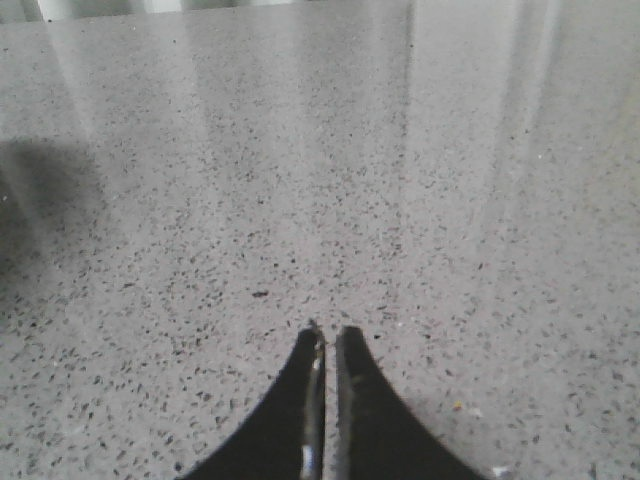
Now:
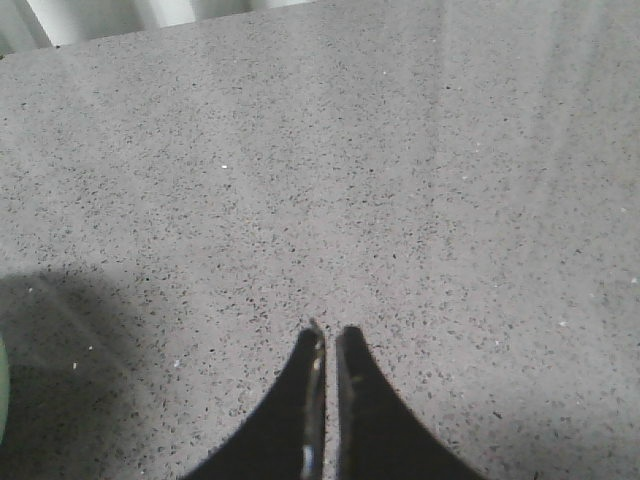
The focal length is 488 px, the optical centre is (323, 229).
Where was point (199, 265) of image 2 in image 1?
[154, 140]
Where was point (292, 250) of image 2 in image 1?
[250, 132]
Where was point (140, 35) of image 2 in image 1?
[130, 18]
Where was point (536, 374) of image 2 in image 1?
[483, 203]
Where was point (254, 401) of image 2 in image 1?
[192, 221]
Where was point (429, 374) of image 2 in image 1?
[376, 203]
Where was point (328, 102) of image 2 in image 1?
[299, 54]
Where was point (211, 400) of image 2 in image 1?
[146, 220]
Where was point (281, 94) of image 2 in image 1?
[256, 49]
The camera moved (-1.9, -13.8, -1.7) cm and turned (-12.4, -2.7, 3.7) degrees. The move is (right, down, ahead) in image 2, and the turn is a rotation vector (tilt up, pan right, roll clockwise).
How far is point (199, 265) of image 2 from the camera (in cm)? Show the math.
In image 1: (154, 140)
Lens distortion: small
Without the rotation = (154, 140) rotated by (12.4, 2.7, -3.7) degrees = (161, 38)
Disparity in y = 38 - 265 = -227 px
Pixels from centre = 38 - 229 = -191 px
Depth = (focal length * move down - pixels from centre * move ahead) / disparity = (488 * (-13.8) - (-191) * (-1.7)) / (-227) = (-6734.4 - 324.7) / (-227) = -7059.1 / (-227) = 31.1 cm
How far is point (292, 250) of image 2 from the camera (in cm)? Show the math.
In image 1: (250, 132)
Lens distortion: small
Without the rotation = (250, 132) rotated by (12.4, 2.7, -3.7) degrees = (259, 21)
Disparity in y = 21 - 250 = -229 px
Pixels from centre = 21 - 229 = -208 px
Depth = (focal length * move down - pixels from centre * move ahead) / disparity = (488 * (-13.8) - (-208) * (-1.7)) / (-229) = (-6734.4 - 353.6) / (-229) = -7088 / (-229) = 31.0 cm
